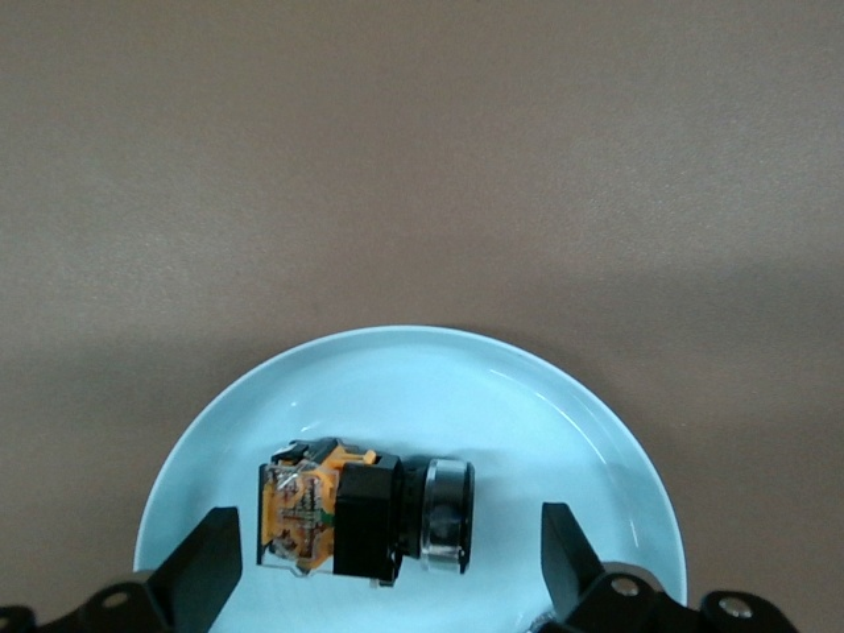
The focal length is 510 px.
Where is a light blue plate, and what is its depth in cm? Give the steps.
Pixel: (402, 389)
Opposite edges: (157, 479), (658, 479)
Apparent span = 658 − 157 = 501 px
Real span ≈ 16.5 cm
Distance = focal length × real span / apparent span = 510 × 16.5 / 501 = 16.8 cm
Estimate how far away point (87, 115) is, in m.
0.18
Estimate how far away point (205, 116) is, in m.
0.18
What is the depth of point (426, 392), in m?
0.18
